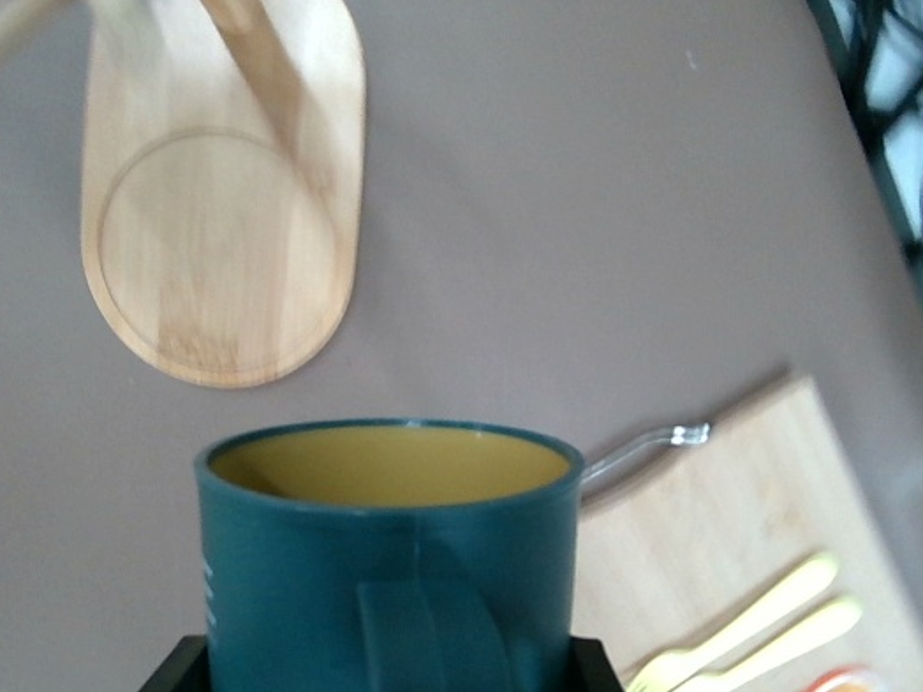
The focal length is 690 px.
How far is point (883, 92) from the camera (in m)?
0.370
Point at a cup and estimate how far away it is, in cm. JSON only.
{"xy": [390, 557], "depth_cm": 10.7}
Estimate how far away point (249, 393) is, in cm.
37.6
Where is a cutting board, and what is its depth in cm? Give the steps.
Pixel: (226, 120)
Endpoints: (81, 192), (360, 192)
Size in pixels = 360 - 81 = 279 px
Physical size ≈ 13.8 cm
Distance from the camera = focal length · physical size / size in pixels = 690 · 13.8 / 279 = 34.1 cm
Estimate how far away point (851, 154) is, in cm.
37.6
